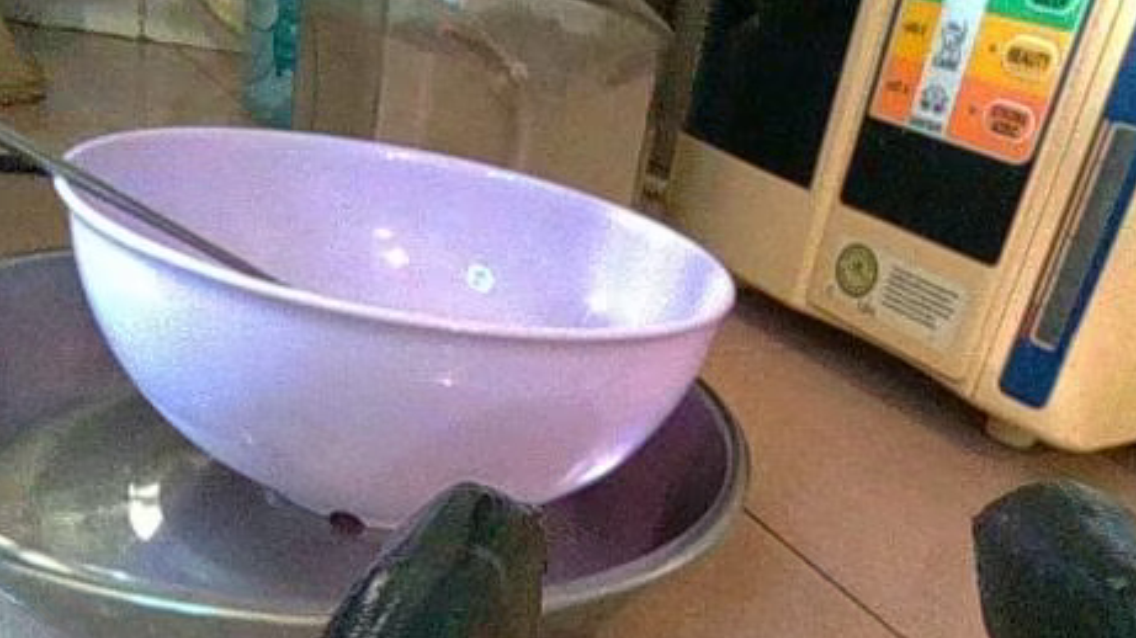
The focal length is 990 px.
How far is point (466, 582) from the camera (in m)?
0.080
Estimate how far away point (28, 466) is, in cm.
20.4
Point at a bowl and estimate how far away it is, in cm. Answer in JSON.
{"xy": [484, 336], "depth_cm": 16.5}
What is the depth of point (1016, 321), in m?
0.314
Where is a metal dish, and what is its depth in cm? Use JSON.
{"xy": [35, 464], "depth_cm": 20.6}
